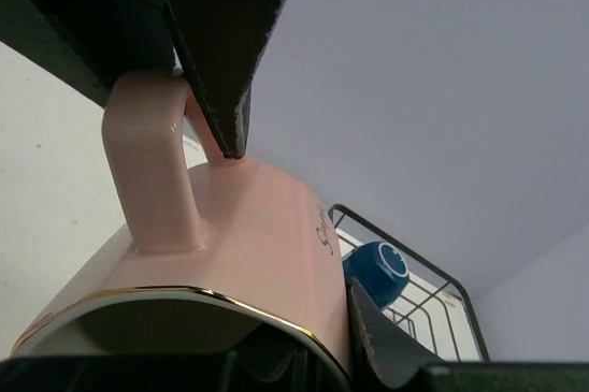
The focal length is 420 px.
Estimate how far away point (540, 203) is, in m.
0.73
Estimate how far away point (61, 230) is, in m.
0.40
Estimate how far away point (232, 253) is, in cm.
9.9
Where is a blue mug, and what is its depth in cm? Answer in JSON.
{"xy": [375, 263], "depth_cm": 46.2}
